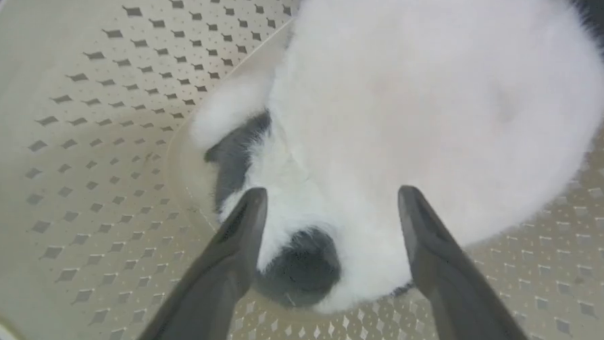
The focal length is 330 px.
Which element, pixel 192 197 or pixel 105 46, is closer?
pixel 105 46

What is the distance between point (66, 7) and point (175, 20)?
0.049 meters

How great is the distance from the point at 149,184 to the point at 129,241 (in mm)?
43

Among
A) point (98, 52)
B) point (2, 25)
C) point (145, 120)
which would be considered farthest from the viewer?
point (145, 120)

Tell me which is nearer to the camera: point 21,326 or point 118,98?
point 21,326

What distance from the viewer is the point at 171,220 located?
0.237 metres

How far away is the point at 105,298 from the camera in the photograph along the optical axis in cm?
17.7

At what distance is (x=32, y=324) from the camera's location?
147 mm

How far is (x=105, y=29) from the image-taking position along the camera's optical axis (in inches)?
5.97

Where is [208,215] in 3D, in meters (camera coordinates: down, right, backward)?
(0.035, -0.071, -0.259)

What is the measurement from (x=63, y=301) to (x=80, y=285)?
0.011m

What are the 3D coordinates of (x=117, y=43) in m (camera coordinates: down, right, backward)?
(-0.059, -0.086, -0.163)

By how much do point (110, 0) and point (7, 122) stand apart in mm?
69

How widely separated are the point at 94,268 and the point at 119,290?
0.69 inches

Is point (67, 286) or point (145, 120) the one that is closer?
point (67, 286)

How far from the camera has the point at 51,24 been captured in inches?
5.27

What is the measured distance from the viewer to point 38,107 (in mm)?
159

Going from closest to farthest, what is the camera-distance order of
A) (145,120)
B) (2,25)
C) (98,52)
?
(2,25), (98,52), (145,120)

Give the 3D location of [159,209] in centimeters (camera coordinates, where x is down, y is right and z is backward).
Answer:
(2.7, -9.6, -23.3)

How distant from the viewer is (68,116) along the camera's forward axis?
175 millimetres

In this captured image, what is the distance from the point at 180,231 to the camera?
0.240m

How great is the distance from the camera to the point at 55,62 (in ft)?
0.490

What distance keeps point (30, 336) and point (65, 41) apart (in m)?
0.124
